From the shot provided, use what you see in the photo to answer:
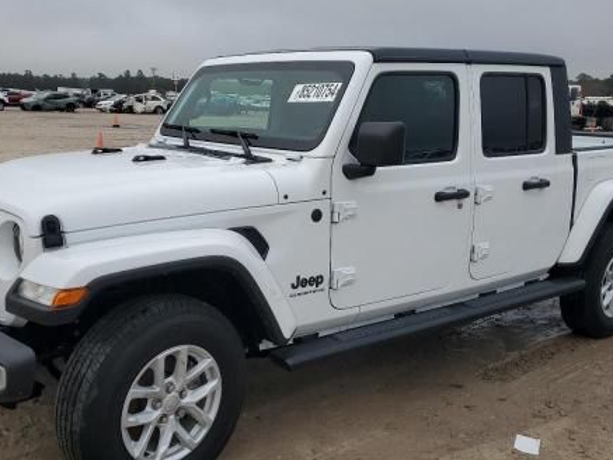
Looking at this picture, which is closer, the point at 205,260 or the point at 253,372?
the point at 205,260

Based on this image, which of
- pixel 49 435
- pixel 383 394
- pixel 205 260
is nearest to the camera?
pixel 205 260

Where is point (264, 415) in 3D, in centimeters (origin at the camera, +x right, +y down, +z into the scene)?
(-24, 106, 423)

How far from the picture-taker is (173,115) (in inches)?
191

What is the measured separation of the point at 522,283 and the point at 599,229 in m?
0.75

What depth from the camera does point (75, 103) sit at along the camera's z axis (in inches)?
1813

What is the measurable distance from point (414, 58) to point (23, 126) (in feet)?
86.7

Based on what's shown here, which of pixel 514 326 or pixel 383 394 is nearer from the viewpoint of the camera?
pixel 383 394

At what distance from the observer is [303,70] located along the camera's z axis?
4146 mm

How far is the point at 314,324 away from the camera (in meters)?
3.80

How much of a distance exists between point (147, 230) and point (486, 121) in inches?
91.5

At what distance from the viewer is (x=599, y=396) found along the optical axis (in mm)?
4724

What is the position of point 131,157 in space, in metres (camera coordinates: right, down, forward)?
(-0.96, -0.40, 4.07)

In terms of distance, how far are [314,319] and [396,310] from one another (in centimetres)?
63

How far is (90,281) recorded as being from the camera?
2.86 meters

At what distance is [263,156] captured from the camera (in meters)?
3.89

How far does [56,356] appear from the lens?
3382 millimetres

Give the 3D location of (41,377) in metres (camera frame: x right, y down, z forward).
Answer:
(-1.24, 0.69, 3.39)

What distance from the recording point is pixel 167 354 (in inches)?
125

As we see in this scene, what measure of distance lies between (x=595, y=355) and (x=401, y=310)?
77.7 inches

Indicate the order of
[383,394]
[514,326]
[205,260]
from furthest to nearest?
[514,326], [383,394], [205,260]

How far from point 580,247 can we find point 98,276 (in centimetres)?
356
